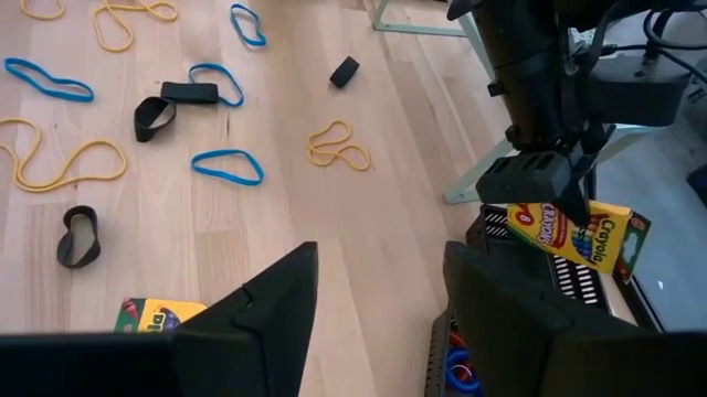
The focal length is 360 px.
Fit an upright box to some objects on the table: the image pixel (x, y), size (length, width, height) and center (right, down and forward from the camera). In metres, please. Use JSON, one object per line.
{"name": "black velcro strap", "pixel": [200, 93], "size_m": [0.056, 0.019, 0.018], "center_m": [-0.180, -0.113, 0.392]}
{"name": "black velcro strap", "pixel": [346, 71], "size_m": [0.047, 0.021, 0.017], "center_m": [-0.013, -0.168, 0.486]}

